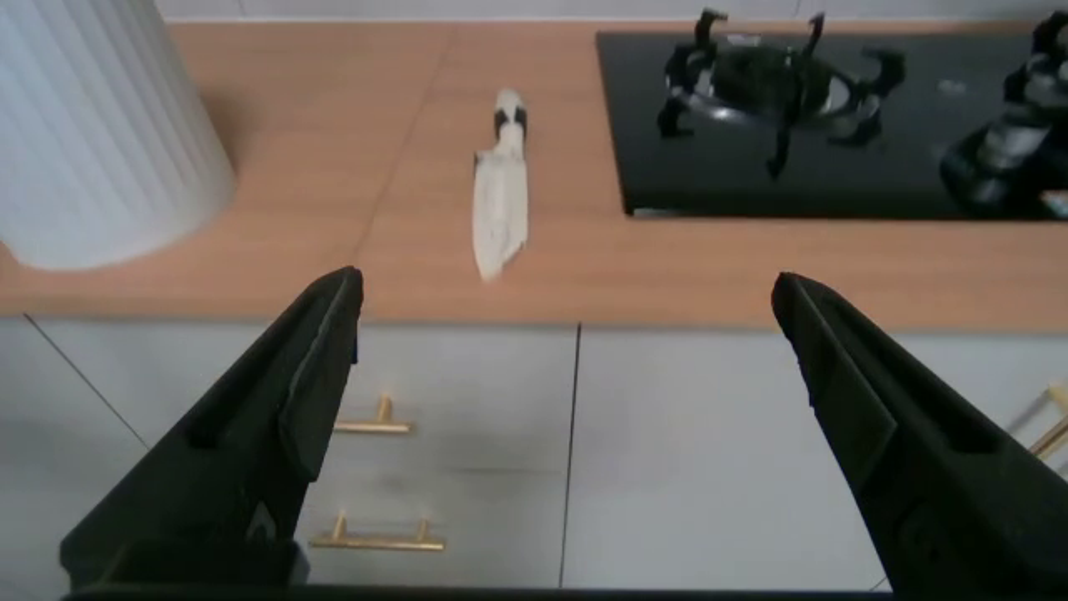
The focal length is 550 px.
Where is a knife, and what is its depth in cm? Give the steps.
Location: (501, 191)
Edges: (474, 185), (526, 185)
Size in the image = 526 - 474 = 52 px
True size: about 3.7 cm
Distance from the camera = focal length * true size / size in the image = 550 * 3.7 / 52 = 39.1 cm
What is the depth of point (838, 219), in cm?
40.3
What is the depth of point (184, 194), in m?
0.390
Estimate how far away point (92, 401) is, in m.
0.476
